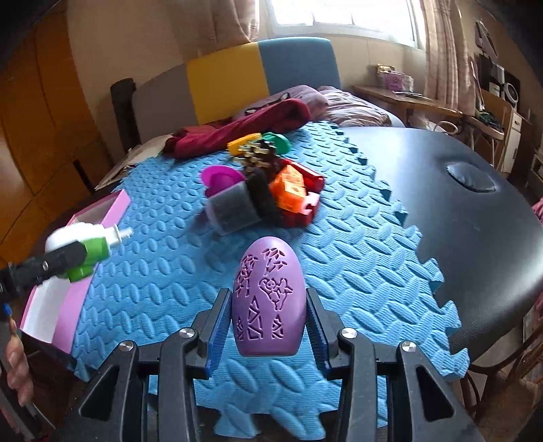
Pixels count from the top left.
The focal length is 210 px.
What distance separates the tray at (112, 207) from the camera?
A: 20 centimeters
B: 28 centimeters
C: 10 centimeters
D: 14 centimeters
B: 28 centimeters
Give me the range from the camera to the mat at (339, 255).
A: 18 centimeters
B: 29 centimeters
A: 18 centimeters
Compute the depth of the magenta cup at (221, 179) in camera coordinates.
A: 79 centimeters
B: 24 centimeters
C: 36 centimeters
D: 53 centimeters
B: 24 centimeters
